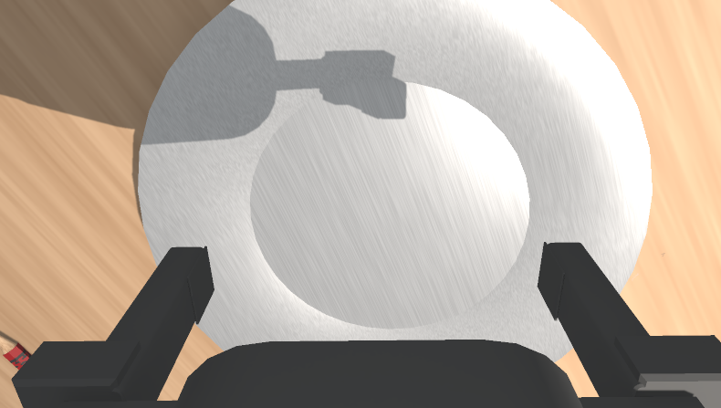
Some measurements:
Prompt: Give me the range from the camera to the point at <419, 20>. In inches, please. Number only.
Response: 8.6

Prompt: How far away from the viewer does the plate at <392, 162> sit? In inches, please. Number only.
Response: 10.2

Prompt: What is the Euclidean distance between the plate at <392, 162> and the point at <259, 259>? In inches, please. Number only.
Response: 3.8

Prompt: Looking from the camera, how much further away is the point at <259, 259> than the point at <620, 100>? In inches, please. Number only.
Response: 2.6

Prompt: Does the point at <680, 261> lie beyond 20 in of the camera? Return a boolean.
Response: false

